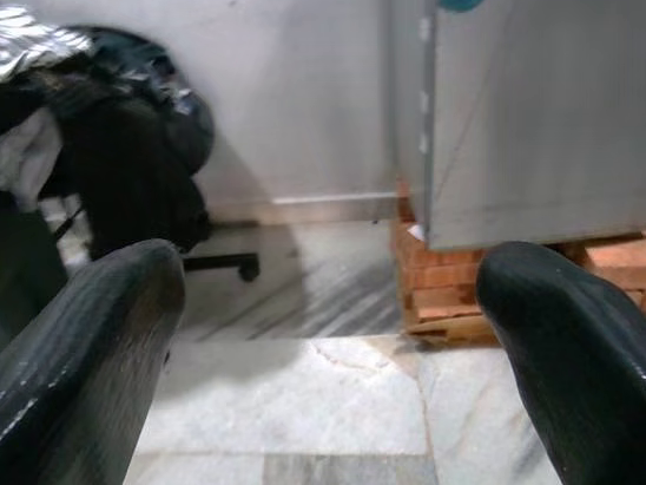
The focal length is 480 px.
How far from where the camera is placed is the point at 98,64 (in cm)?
86.2

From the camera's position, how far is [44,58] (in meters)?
0.78

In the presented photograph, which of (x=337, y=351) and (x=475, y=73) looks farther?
(x=337, y=351)

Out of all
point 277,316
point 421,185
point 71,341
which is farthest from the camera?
point 277,316

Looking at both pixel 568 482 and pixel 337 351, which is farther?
pixel 337 351

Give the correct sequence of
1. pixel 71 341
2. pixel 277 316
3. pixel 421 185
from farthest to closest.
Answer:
pixel 277 316 → pixel 421 185 → pixel 71 341

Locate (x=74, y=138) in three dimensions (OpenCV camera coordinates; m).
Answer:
(-0.423, -0.177, 0.805)

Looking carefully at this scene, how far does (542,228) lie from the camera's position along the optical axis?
0.96m

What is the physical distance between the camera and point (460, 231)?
963mm

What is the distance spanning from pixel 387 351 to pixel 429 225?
297 mm

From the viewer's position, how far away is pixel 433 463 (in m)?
0.86

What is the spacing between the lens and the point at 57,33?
0.92 m

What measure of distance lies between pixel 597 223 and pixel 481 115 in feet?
1.12

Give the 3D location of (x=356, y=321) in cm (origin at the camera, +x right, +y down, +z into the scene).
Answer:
(7.7, 18.5, 114.3)

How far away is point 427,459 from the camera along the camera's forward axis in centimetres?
86.2

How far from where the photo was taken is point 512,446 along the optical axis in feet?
2.85

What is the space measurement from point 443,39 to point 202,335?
2.692ft

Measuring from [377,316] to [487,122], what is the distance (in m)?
0.52

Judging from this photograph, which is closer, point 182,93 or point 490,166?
point 490,166

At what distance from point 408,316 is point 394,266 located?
0.22 m

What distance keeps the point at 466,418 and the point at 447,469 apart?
0.11 metres

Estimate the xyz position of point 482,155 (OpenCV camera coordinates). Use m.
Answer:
(0.286, -0.157, 0.880)

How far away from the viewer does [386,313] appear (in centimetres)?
115.9
